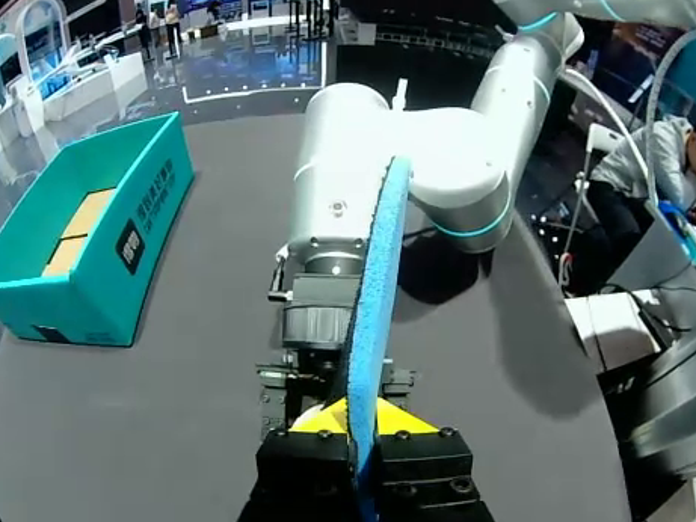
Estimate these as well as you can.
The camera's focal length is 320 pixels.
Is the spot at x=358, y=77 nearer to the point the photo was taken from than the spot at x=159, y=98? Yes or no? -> Yes
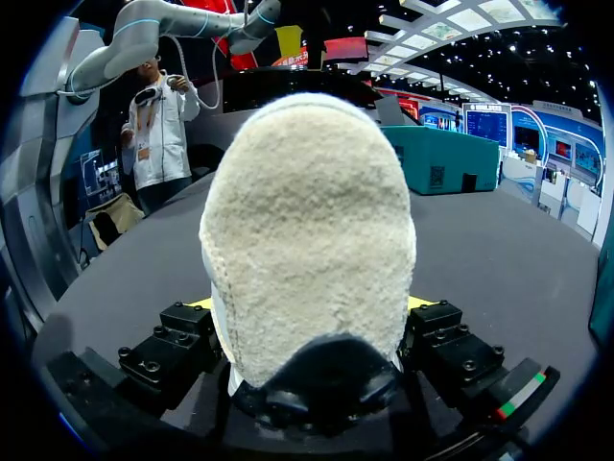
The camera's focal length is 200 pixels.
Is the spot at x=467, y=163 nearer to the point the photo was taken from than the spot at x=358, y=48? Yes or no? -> Yes
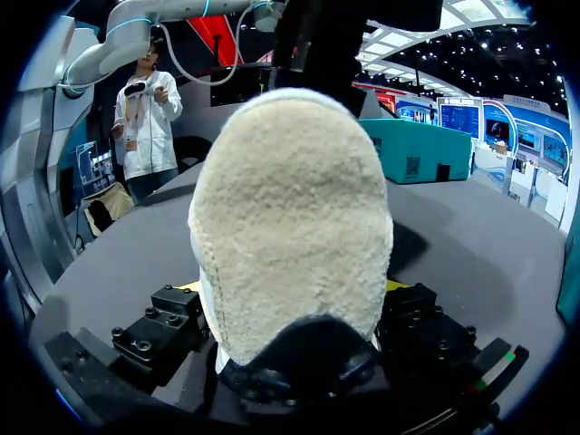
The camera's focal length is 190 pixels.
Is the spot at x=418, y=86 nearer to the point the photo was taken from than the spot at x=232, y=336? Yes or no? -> No
